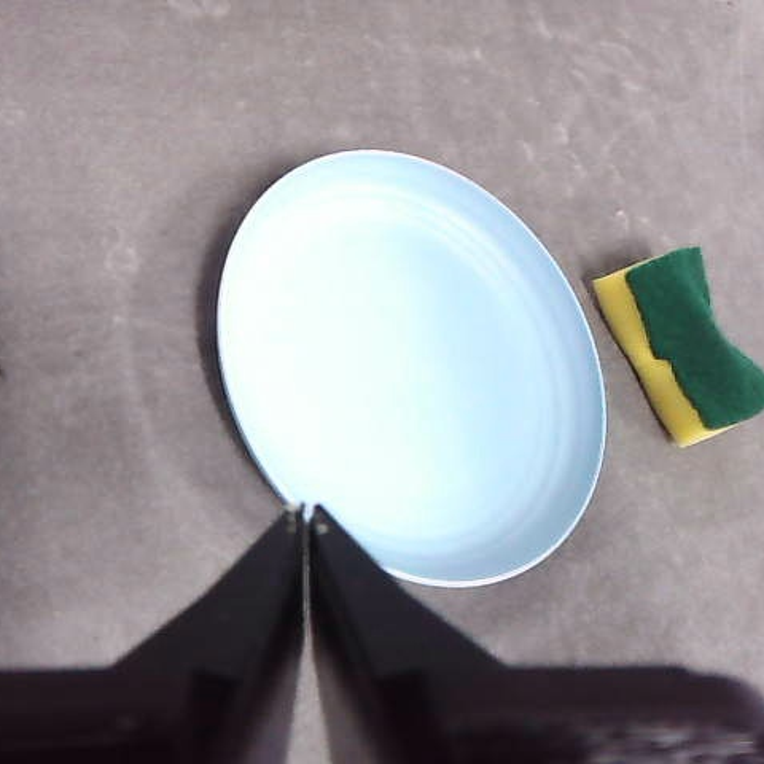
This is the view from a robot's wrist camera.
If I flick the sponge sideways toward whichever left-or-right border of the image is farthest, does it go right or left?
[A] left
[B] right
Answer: [A] left
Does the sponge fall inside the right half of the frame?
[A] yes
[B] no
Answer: [A] yes
